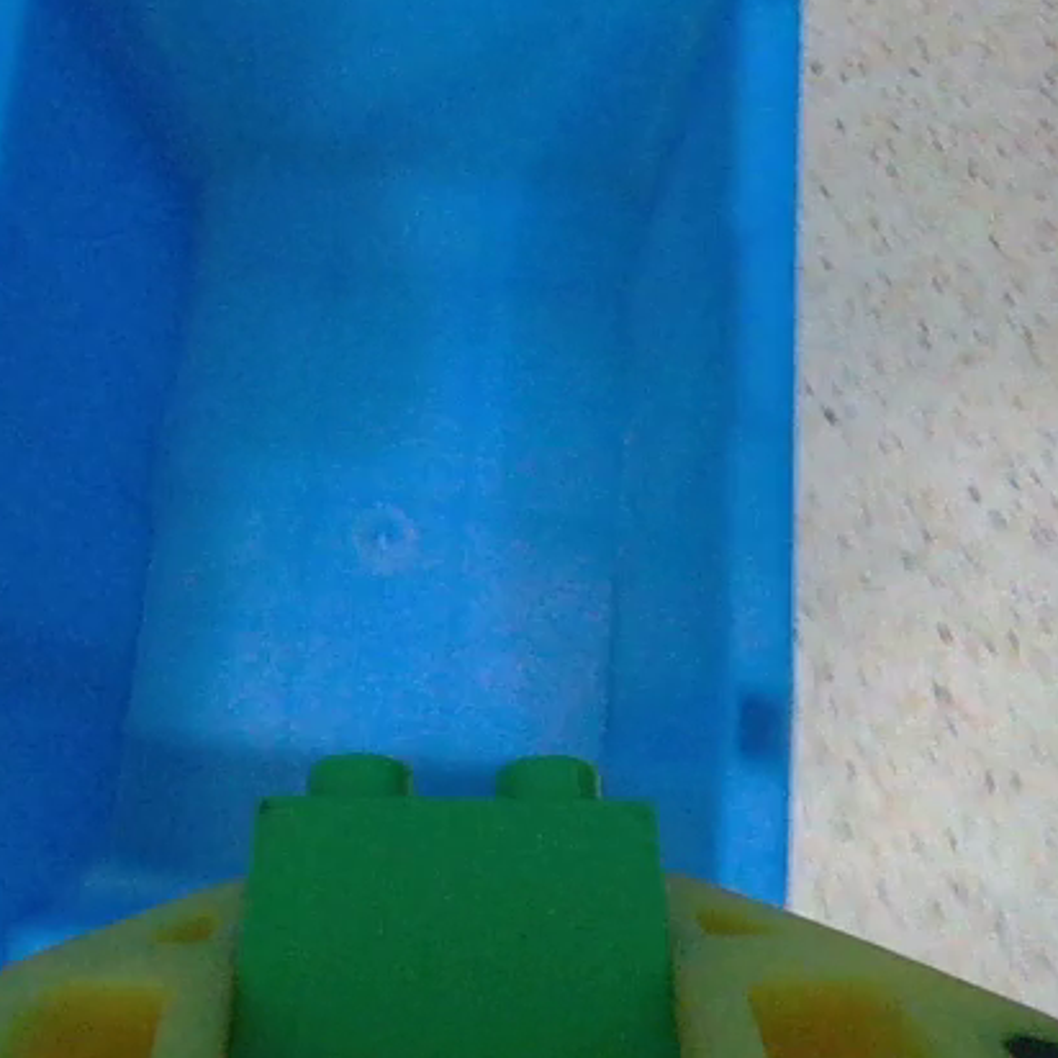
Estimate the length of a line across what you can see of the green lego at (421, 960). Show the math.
Physical size ~ 3.1 cm
Endpoints: (240, 960), (668, 960)
Apparent size = 668 - 240 = 428 px
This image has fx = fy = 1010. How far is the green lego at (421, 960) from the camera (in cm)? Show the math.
Distance from the camera = focal length * physical size / apparent size = 1010 * 3.1 / 428 = 7.3 cm
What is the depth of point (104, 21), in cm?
21.9
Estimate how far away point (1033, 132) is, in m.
0.294
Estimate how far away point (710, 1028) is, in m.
0.064
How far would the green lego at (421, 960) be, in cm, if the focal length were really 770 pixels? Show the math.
Distance from the camera = focal length * physical size / apparent size = 770 * 3.1 / 428 = 5.6 cm
